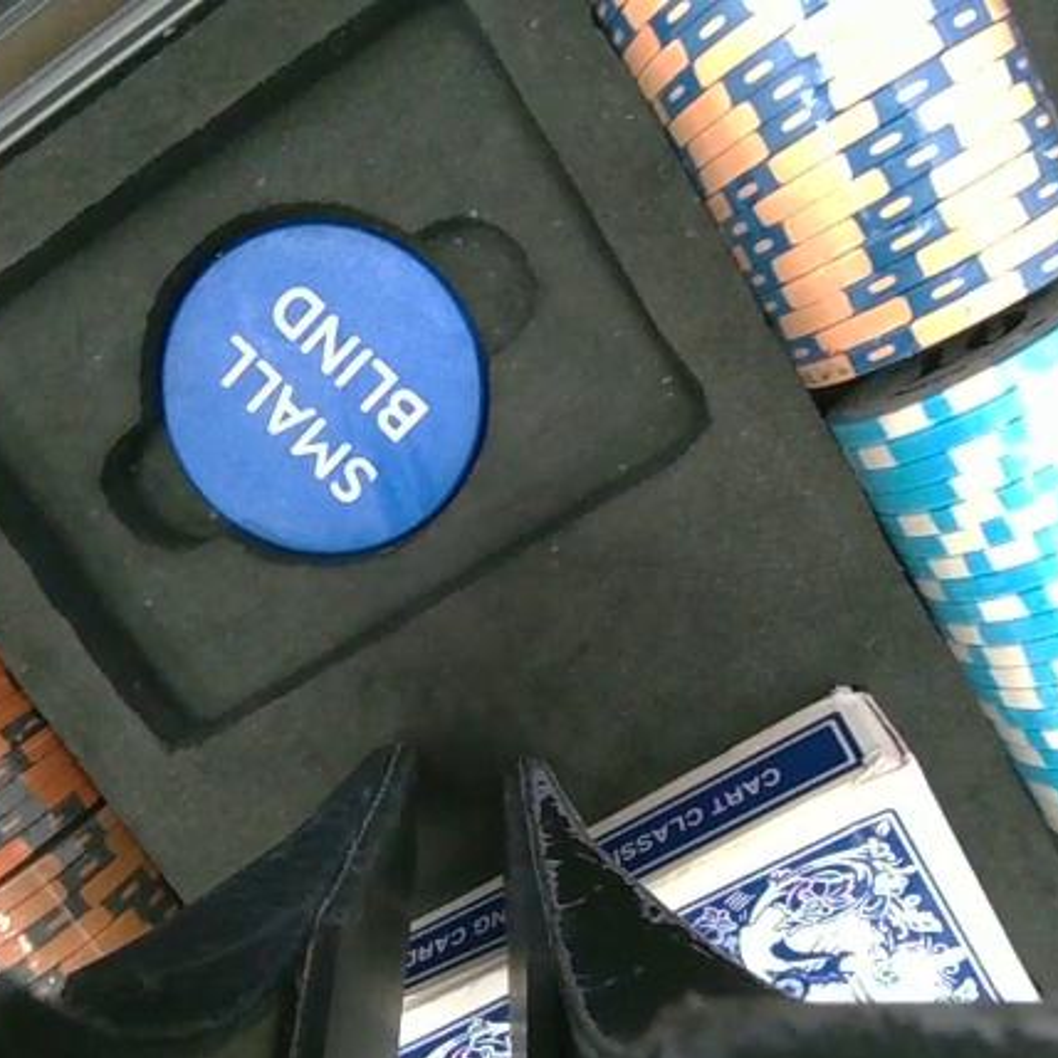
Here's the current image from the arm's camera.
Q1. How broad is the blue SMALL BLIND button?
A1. 1.9 inches

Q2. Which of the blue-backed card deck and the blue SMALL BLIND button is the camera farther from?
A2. the blue SMALL BLIND button

